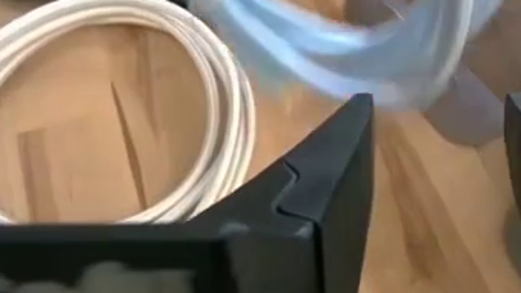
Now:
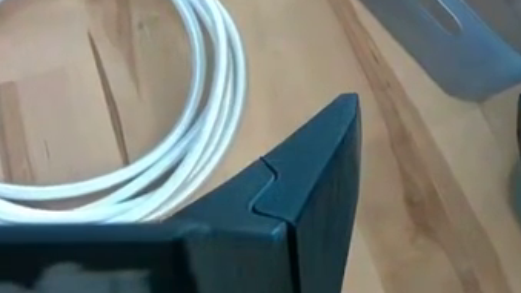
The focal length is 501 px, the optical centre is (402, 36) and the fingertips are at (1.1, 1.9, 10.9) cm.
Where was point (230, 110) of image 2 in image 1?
[241, 159]
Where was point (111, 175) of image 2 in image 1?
[131, 219]
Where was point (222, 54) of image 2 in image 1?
[235, 103]
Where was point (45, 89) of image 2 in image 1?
[70, 136]
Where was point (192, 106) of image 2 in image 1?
[207, 153]
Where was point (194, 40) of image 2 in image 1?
[209, 88]
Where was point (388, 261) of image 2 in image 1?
out of view
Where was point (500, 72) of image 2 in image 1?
[496, 117]
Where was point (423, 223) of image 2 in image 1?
[422, 265]
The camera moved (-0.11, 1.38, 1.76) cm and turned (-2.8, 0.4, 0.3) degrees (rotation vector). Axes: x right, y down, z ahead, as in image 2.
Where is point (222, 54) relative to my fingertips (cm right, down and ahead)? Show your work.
In image 1: (235, 103)
Lens distortion: small
With the camera's turn undone = (235, 103) rotated by (2.8, -0.4, -0.3) degrees = (232, 79)
Shift in y = 79 − 54 = 25 px
Pixels from centre = 79 − 36 = 43 px
Depth = (focal length × move down − pixels from centre × move ahead) ÷ shift = (501 × 1.38 − 43 × 1.76) ÷ 25 = (691.38 − 75.68) ÷ 25 = 615.7 ÷ 25 = 24.6 cm
Right of the camera = (x − centre x) × depth ÷ focal length = (222 − 402) × 24.6 ÷ 501 = -8.8 cm
Down from the camera = (y − centre y) × depth ÷ focal length = (54 − 36) × 24.6 ÷ 501 = 0.9 cm
From the fingertips = (right, down, depth) − fingertips = (-8.8, 0.9, 24.6) − (1.1, 1.9, 10.9) = (-9.9, -1.0, 13.7) cm
Between the fingers? no
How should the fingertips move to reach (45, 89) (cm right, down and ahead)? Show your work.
In image 1: (70, 136)
Lens distortion: small
With the camera's turn undone = (70, 136) rotated by (2.8, -0.4, -0.3) degrees = (68, 113)
Shift in y = 113 − 89 = 24 px
Pixels from centre = 113 − 36 = 77 px
Depth = (focal length × move down − pixels from centre × move ahead) ÷ shift = (501 × 1.38 − 77 × 1.76) ÷ 24 = (691.38 − 135.52) ÷ 24 = 555.86 ÷ 24 = 23.2 cm
Right of the camera ≈ -16.8 cm
Down from the camera ≈ 2.5 cm
From the fingertips = (right, down, depth) − fingertips = (-16.8, 2.5, 23.2) − (1.1, 1.9, 10.9) = (-17.9, 0.6, 12.3) cm
Between the fingers? no
